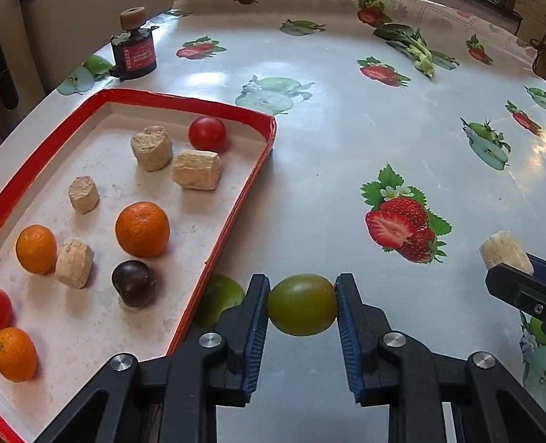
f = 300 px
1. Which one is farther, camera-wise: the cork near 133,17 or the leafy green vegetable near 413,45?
That's the leafy green vegetable.
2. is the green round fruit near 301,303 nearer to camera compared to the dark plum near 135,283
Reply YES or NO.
YES
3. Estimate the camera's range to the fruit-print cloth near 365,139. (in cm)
Depth: 27.1 cm.
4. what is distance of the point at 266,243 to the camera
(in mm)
The camera is 203 mm from the point at 266,243.
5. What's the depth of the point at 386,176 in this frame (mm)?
Maybe 244 mm.
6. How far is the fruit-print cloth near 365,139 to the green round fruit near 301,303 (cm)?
I'd say 21.2 cm.
